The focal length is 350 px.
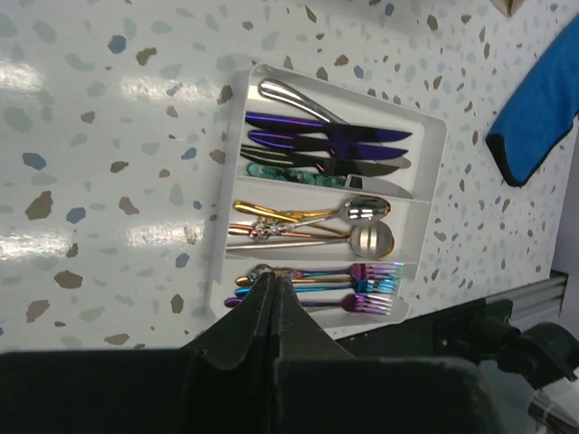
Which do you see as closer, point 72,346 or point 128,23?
point 128,23

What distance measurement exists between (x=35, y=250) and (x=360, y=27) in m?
0.383

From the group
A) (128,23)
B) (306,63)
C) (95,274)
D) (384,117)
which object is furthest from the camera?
(384,117)

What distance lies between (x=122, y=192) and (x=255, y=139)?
132 mm

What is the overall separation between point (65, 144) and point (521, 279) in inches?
29.03

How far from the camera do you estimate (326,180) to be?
0.394 metres

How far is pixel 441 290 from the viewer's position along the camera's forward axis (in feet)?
1.798

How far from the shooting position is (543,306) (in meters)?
0.708

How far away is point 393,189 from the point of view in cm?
44.9

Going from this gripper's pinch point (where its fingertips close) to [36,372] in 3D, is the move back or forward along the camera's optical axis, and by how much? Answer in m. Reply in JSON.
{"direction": "back", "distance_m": 0.116}

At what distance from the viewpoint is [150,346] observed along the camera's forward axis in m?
0.072

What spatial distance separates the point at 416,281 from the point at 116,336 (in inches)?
15.50

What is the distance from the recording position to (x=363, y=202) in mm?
409

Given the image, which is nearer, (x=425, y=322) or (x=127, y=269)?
(x=127, y=269)

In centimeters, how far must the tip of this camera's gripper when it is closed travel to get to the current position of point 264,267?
23.8

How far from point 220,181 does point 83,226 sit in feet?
0.410

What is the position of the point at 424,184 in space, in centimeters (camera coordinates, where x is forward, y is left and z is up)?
(45.4, -16.7, 4.5)

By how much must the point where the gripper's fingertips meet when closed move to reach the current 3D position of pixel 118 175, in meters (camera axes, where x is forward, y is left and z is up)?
(0.154, 0.144, 0.062)

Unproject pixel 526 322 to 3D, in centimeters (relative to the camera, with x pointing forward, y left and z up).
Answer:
(68.9, -45.8, -20.2)

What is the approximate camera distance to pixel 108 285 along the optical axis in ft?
1.036

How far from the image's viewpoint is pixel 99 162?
29.4cm

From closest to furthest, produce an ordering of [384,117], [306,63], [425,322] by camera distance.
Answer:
[306,63] < [384,117] < [425,322]

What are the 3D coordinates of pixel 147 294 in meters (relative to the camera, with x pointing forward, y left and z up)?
(0.335, 0.142, -0.071)

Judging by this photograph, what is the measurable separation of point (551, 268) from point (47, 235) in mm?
883

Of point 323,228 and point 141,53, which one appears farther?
point 323,228

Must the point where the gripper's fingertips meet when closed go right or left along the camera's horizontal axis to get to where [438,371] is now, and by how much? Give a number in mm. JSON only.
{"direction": "right", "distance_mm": 21}

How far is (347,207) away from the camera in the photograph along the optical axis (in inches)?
16.06
